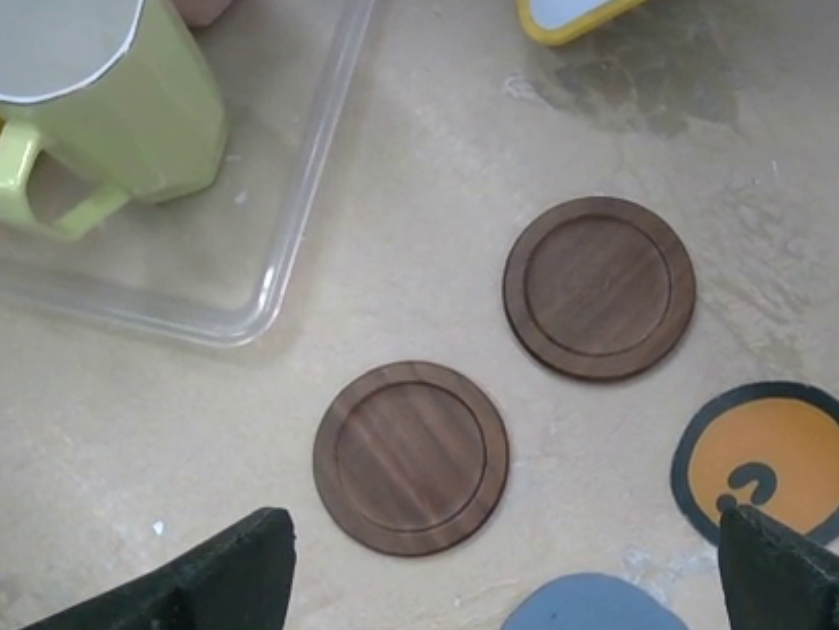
From the camera's point of view, which way should the gripper move to get away from the cup, left or right?
Right.

Taking the cup as zero, is the gripper's sideways error toward the camera's left or right?
Right.

